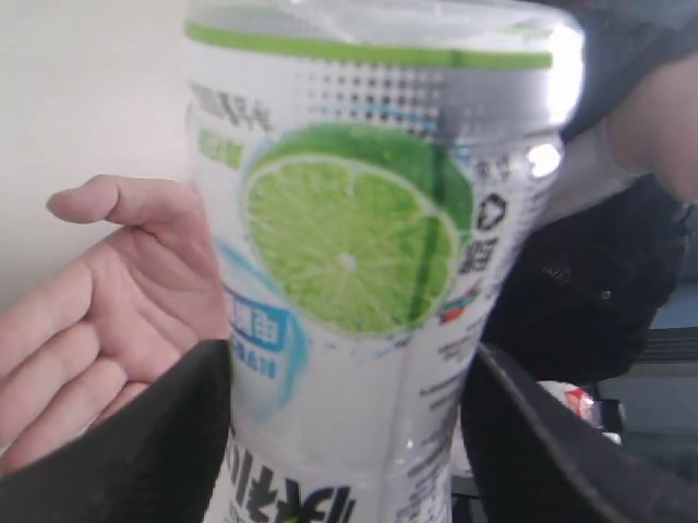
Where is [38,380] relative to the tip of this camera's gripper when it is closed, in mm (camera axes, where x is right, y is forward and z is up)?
(-115, 80, -21)

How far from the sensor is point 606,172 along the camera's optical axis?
731 mm

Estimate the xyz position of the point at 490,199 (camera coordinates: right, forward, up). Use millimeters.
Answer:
(20, 77, 5)

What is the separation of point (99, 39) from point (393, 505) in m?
0.352

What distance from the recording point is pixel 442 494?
0.120 metres

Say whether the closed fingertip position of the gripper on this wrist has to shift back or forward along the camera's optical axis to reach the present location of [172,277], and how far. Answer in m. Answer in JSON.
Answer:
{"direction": "forward", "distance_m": 0.136}

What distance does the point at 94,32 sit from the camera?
0.353 m

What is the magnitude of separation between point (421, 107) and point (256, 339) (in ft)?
0.167

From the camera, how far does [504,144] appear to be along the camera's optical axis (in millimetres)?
74

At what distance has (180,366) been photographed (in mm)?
100

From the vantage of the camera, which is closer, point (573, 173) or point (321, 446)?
point (321, 446)

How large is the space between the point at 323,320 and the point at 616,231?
0.770m

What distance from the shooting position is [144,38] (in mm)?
386

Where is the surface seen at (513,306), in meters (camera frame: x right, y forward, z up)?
(0.255, 0.828, -0.107)

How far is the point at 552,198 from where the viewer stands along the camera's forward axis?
77.3cm

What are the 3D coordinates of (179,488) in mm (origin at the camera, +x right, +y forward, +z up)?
(-27, 88, -41)

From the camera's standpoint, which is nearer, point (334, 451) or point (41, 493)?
point (41, 493)

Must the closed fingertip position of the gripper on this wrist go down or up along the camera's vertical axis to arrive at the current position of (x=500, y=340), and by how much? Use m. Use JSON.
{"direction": "down", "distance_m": 0.137}

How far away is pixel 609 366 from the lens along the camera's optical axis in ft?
2.848

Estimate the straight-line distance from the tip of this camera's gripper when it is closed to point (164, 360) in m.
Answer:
0.152

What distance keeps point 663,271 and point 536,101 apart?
0.834 m

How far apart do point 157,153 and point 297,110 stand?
0.331 meters

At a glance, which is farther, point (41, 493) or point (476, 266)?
point (476, 266)

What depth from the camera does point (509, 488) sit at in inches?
3.61

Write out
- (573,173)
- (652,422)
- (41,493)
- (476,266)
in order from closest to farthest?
(41,493) < (476,266) < (573,173) < (652,422)

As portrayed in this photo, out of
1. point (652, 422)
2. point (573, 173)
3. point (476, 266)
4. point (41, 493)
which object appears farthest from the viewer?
point (652, 422)

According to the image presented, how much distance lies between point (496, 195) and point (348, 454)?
57 millimetres
